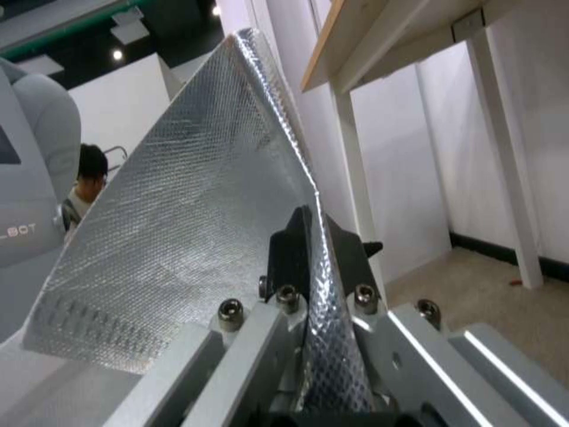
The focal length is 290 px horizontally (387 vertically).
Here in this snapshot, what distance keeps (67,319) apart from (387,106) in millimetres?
1332

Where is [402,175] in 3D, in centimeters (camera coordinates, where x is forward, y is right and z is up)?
(132.1, 53.9, 13.6)

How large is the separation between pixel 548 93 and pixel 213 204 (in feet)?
3.460

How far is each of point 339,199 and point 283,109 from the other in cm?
121.4

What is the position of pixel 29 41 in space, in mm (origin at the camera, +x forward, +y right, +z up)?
(3266, -2937, 1497)

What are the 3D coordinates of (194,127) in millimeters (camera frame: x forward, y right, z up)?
(154, -49, 35)

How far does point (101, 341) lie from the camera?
159 millimetres

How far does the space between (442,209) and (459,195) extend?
99mm

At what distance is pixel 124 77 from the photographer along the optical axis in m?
2.901

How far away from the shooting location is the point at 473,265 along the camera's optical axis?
1196mm

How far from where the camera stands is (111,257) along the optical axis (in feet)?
0.516

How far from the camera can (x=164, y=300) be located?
0.170 meters

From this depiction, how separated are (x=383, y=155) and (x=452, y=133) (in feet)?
0.935

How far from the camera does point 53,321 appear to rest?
150mm

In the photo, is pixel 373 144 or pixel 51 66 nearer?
pixel 373 144

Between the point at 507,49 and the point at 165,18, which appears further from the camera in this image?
the point at 165,18

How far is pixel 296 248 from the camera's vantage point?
11.9 centimetres

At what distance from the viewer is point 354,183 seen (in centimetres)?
87.1

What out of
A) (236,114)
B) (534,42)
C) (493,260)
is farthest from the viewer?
(493,260)

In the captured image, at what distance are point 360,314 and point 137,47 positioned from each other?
18.688 feet

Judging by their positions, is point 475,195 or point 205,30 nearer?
point 475,195

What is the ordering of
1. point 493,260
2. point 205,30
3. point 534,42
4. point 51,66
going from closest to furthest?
point 534,42 → point 493,260 → point 51,66 → point 205,30

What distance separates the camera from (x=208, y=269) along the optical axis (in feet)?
0.571
